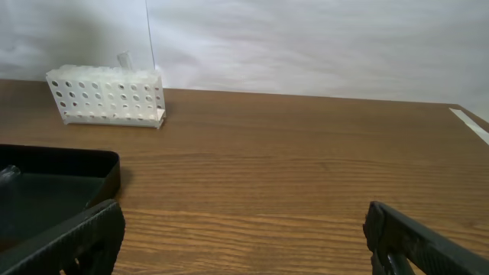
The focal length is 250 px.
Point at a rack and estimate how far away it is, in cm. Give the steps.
Position in the image: (107, 96)
Edges: (52, 94), (163, 98)
Apparent span = sqrt((163 - 52)**2 + (98 - 94)**2) = 111 px
Real span ~ 19.0 cm
Distance = focal length * real span / apparent span = 250 * 19.0 / 111 = 42.8 cm
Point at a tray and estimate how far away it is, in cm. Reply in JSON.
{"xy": [53, 190], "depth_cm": 32.1}
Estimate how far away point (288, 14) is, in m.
0.526
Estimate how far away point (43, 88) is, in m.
0.582
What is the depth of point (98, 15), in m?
0.535
